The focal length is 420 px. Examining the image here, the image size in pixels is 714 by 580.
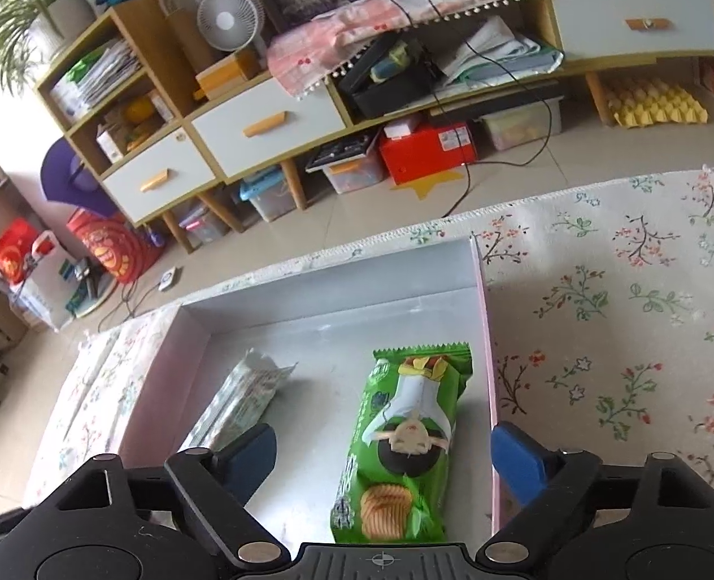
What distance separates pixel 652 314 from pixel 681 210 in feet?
0.367

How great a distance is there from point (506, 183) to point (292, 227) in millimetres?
578

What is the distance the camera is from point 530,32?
83.6 cm

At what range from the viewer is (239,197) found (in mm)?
1227

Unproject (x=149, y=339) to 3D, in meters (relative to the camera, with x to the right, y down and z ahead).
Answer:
(-0.226, 0.049, 0.418)

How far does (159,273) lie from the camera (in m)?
1.339

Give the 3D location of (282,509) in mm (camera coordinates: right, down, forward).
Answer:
(-46, 129, 225)

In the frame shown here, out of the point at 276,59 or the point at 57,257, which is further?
the point at 57,257

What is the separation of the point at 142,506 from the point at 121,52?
1141 mm

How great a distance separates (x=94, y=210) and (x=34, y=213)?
2.203 feet

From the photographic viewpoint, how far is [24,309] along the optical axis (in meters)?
1.574

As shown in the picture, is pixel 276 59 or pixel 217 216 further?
pixel 217 216

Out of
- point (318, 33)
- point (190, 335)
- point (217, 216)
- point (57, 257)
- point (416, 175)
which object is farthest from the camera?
point (57, 257)

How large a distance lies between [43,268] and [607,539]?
1883mm

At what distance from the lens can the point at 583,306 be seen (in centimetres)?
23.7

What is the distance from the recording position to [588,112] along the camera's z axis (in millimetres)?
947

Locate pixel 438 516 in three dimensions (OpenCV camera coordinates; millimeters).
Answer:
(34, 96, 159)

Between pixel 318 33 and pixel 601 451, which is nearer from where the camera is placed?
pixel 601 451

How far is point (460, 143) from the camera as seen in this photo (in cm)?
96.9

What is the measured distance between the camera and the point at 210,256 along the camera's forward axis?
124.5 cm

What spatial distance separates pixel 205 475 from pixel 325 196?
45.28 inches

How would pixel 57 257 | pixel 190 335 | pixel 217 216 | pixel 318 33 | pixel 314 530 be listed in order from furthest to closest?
pixel 57 257 → pixel 217 216 → pixel 318 33 → pixel 190 335 → pixel 314 530

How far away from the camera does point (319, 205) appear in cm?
116.7
